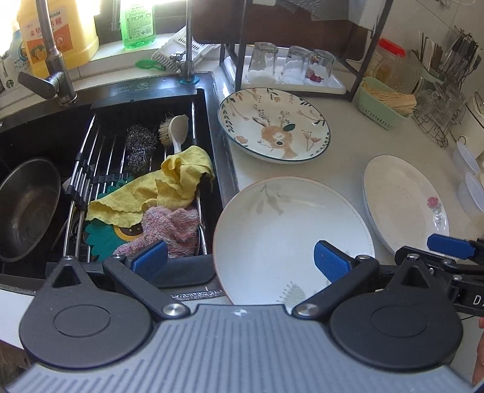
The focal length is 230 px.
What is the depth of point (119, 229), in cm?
31.8
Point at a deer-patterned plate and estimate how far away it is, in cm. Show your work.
Pixel: (274, 124)
Endpoints: (217, 111), (330, 140)
Apparent size = √((330 − 217)² + (140 − 111)²) = 117 px
Real size ≈ 18.2 cm
Depth = focal length × real size ÷ apparent size = 230 × 18.2 ÷ 117 = 35.8 cm
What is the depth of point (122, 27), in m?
0.38
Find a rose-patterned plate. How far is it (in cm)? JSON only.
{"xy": [405, 202], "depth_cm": 31.2}
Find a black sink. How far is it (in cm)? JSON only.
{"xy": [60, 127], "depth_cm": 38.3}
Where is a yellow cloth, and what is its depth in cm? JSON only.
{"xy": [169, 187], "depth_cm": 32.3}
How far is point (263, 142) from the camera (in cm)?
34.0
